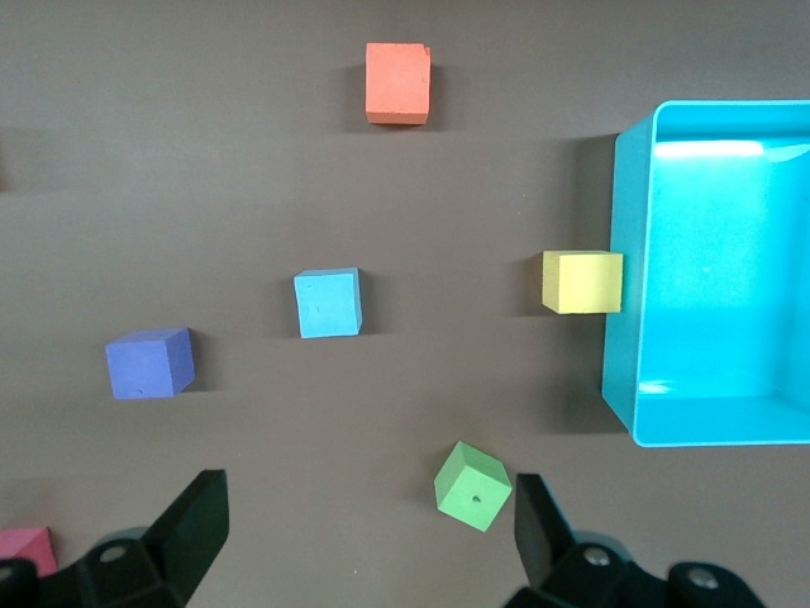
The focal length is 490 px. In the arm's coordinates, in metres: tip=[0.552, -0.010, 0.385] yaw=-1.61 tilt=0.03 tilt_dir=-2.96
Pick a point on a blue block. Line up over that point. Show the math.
Blue block: pixel (149, 361)
Going straight down, the gripper lands at: (392, 307)
Gap right in the image ~ -0.247 m
Gap up in the image ~ -0.045 m
Image right, in the arm's axes = (cos(yaw), sin(yaw)) = (cos(-1.61), sin(-1.61)) = (-0.039, -0.999)
Image up, in the arm's axes = (-sin(yaw), cos(yaw)) = (0.999, -0.039)
Move = gap right * image right + gap up * image up = -0.247 * (-0.039, -0.999) + (-0.045) * (0.999, -0.039) = (-0.035, 0.249) m
New position = tip + move = (0.552, -0.010) + (-0.035, 0.249) = (0.517, 0.239) m
Distance to move = sqrt((-0.035)**2 + 0.249**2) = 0.251 m
Lined up before moving (within 0.02 m)? 0.251 >= 0.02, so no
